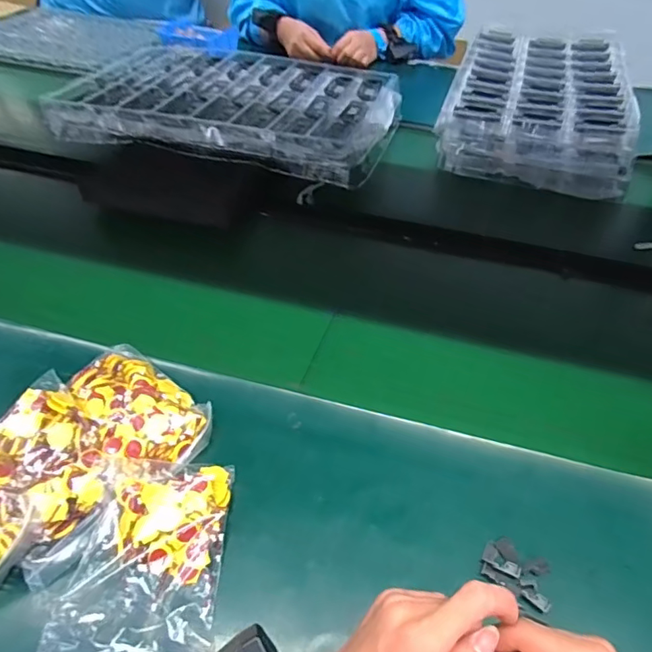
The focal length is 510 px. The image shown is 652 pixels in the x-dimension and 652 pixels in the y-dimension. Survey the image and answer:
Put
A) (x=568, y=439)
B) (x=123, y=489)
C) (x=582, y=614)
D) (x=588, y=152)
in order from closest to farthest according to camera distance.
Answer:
(x=582, y=614) < (x=123, y=489) < (x=568, y=439) < (x=588, y=152)

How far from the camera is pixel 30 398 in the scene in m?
0.48

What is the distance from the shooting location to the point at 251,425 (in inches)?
19.38

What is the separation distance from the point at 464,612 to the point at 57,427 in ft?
1.23

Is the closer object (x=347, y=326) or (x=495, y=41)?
(x=347, y=326)

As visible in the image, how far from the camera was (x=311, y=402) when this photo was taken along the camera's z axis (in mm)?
497

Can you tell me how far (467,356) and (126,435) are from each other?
0.37 metres

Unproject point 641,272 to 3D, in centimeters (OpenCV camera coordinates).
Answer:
(45.5, -7.7, 68.7)

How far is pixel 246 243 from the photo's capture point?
79.8 cm

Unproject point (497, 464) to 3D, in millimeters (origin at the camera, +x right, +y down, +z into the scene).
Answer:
(158, 128, 438)

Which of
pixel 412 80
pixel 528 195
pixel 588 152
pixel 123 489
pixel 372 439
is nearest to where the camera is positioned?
pixel 123 489

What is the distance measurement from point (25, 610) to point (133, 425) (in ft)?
0.52

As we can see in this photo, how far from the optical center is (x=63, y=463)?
0.45 m

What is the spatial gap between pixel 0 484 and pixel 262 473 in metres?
0.20

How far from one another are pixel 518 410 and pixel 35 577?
484mm

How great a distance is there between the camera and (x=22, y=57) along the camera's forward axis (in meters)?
1.14

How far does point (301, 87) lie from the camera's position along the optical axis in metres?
0.89

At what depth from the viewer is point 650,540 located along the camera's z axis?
15.06 inches

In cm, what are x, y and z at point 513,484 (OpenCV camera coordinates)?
(16.8, 14.2, 42.4)

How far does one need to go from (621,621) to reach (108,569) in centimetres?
39.6

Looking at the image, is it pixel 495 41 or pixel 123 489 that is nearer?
pixel 123 489

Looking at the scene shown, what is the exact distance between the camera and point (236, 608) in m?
0.39

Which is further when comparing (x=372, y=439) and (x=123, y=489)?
(x=372, y=439)
